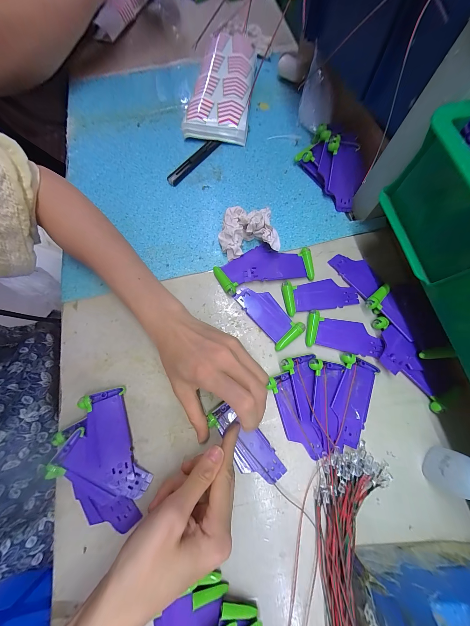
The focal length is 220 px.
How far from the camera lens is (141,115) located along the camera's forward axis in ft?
1.211

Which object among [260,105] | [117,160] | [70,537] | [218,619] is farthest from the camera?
[260,105]

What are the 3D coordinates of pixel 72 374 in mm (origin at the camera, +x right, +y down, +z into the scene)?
(-185, 71, 247)

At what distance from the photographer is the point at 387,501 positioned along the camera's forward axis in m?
0.213

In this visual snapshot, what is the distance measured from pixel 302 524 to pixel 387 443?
118mm

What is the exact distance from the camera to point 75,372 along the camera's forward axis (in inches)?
9.78

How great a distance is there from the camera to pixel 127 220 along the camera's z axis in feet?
1.004

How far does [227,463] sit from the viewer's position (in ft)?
0.646

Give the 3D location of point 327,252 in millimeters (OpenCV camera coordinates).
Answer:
(125, -83, 294)

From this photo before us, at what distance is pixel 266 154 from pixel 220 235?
0.176 m

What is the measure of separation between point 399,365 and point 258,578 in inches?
9.68

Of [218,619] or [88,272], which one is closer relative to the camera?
[218,619]

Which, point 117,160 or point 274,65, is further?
point 274,65

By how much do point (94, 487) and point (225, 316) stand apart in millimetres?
211

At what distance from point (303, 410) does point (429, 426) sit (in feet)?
0.442

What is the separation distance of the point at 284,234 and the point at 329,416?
0.233 metres

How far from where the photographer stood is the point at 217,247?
0.972 ft

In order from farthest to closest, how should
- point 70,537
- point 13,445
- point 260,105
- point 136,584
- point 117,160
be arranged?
point 260,105 → point 117,160 → point 13,445 → point 70,537 → point 136,584

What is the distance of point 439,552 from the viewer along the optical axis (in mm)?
192

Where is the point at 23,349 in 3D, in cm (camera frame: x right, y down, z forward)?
(-28.3, 4.9, 29.0)

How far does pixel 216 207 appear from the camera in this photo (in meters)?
0.314

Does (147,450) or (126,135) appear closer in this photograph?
(147,450)

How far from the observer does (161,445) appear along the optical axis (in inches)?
8.98
